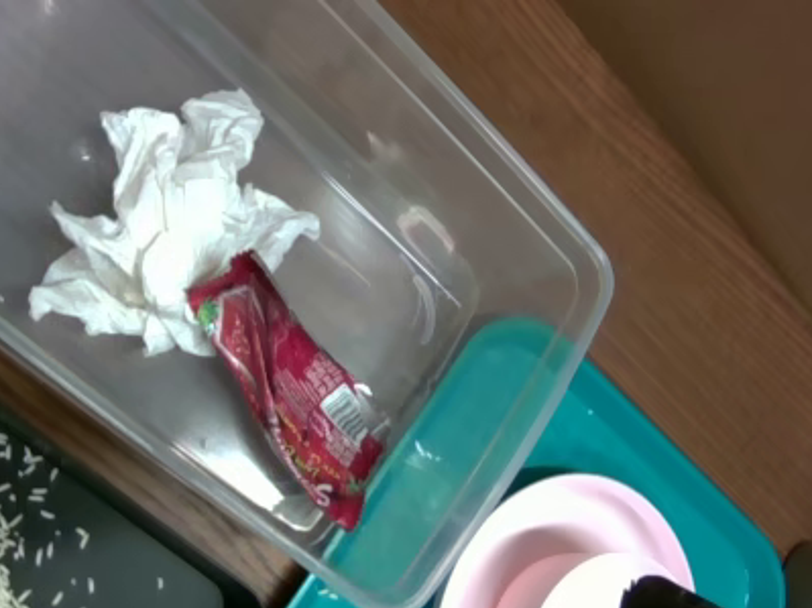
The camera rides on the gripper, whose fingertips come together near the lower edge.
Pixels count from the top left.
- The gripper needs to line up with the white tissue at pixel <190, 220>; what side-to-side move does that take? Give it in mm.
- left 49 mm
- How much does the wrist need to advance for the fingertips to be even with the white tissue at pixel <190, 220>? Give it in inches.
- roughly 8.0 in
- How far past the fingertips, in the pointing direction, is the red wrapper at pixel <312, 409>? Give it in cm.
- roughly 20.7 cm
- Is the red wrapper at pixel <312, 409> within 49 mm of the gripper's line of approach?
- no
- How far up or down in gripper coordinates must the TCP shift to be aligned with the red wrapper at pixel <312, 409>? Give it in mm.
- down 86 mm
